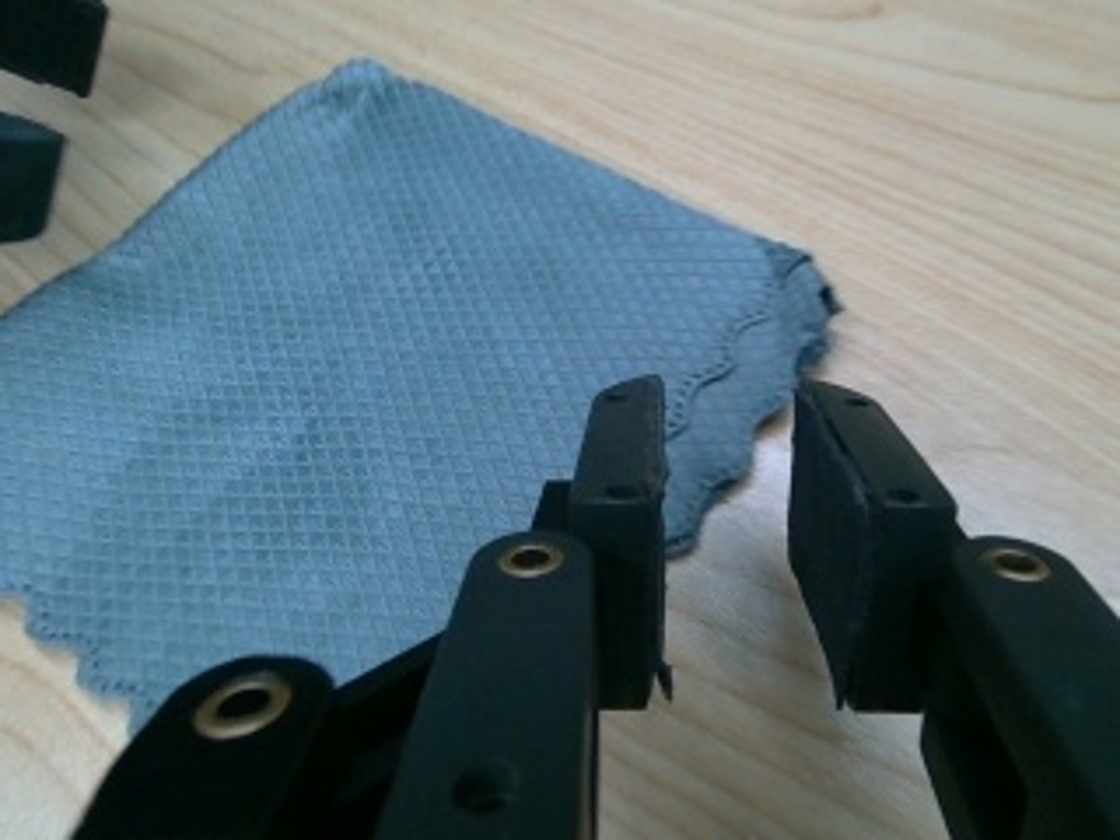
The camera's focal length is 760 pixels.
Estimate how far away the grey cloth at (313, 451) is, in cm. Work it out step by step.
Actual size ≈ 12.7 cm
Edge pixels: (59, 642), (656, 195)
Size in the image = √((656 − 59)² + (642 − 195)²) = 746 px
Distance from the camera = focal length × actual size / size in the image = 760 × 12.7 / 746 = 12.9 cm
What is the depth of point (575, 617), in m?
0.06
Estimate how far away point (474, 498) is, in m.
0.12
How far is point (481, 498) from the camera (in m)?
0.12
